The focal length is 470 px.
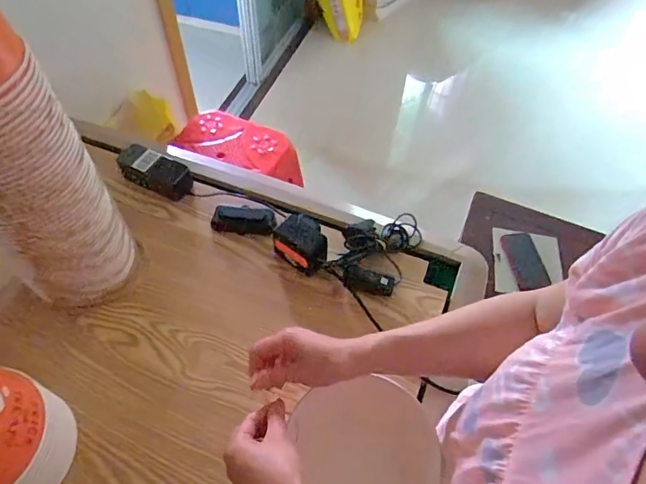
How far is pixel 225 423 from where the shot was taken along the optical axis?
62.7 centimetres

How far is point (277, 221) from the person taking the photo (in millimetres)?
812

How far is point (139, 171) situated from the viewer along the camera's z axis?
835 mm

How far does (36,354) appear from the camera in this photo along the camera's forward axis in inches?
25.47

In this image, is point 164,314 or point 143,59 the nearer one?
point 164,314

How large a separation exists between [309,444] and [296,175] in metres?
0.72

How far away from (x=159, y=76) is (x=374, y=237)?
1042 mm

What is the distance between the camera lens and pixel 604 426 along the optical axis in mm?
288

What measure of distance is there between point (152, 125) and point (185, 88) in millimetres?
325

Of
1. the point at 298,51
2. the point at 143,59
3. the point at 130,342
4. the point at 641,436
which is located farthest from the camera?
the point at 298,51

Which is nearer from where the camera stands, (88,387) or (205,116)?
(88,387)

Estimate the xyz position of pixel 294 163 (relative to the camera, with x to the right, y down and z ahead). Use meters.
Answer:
(-0.075, -0.199, 1.203)

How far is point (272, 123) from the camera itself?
8.547ft

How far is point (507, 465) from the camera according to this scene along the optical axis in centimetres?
33.9

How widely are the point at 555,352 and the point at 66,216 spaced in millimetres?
554

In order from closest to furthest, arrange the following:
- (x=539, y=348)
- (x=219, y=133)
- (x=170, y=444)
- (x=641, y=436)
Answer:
(x=641, y=436), (x=539, y=348), (x=170, y=444), (x=219, y=133)

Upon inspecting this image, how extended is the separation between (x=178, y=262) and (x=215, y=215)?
0.10 m

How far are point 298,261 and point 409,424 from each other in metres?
0.29

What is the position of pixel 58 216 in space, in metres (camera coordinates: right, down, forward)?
(-0.326, -0.032, 0.572)

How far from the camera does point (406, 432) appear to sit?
2.184 feet

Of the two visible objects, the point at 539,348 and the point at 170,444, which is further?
the point at 170,444

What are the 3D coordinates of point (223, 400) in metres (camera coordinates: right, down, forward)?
(-0.137, 0.217, 0.645)

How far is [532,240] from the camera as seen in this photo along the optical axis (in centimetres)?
126.7
